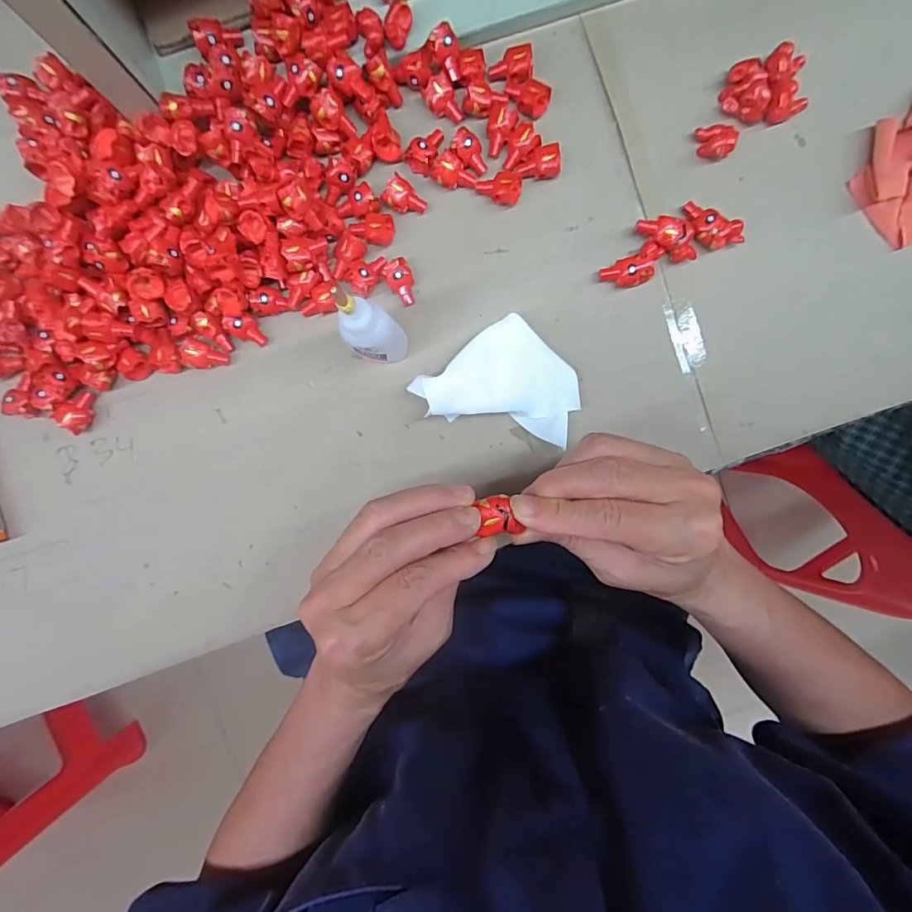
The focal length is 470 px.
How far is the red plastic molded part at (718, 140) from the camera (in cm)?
27.8
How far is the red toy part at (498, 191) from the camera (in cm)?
27.8
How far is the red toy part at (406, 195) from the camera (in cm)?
27.8
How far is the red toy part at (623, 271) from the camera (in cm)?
28.3
